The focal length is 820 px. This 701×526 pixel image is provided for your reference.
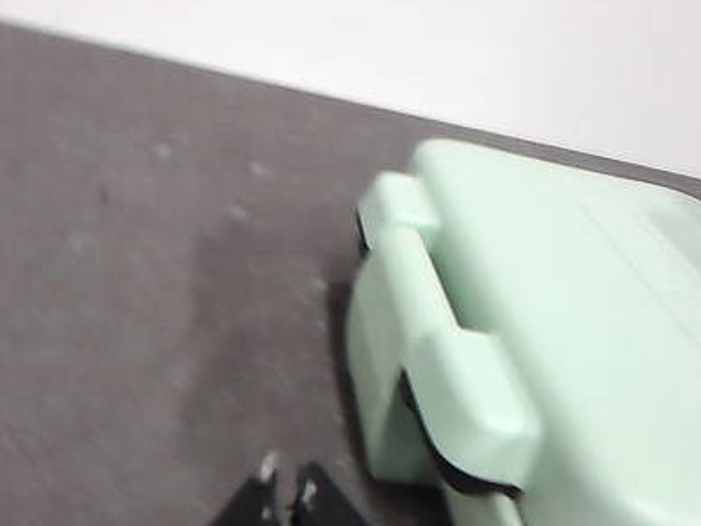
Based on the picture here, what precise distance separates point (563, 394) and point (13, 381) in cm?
19.3

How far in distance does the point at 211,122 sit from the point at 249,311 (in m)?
0.23

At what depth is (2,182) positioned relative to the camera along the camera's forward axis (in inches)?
16.50

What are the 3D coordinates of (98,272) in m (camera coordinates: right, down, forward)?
(-0.116, 0.005, 0.375)

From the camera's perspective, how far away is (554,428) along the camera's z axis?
0.23 meters

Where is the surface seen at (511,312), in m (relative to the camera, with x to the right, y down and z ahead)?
(0.053, 0.017, 0.279)

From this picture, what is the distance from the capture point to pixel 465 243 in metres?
0.32

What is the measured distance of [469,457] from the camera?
0.775ft

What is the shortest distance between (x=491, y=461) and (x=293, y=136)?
0.40 m

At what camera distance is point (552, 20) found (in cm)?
71.9

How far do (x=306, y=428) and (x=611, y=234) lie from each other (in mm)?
153

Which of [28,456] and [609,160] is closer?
[28,456]

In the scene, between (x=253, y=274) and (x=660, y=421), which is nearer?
(x=660, y=421)

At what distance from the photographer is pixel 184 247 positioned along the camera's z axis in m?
0.42

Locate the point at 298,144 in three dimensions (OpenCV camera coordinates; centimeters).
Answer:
(-3.7, -8.5, 59.4)

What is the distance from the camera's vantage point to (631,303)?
303 millimetres

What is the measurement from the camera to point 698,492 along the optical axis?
0.22 meters

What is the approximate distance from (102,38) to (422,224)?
43.3cm

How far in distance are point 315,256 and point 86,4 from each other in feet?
1.12

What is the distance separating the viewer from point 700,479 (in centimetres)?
22.2

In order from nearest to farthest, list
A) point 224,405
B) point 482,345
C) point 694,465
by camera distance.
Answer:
point 694,465
point 482,345
point 224,405

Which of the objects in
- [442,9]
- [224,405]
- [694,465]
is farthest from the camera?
[442,9]

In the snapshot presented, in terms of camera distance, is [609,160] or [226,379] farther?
[609,160]
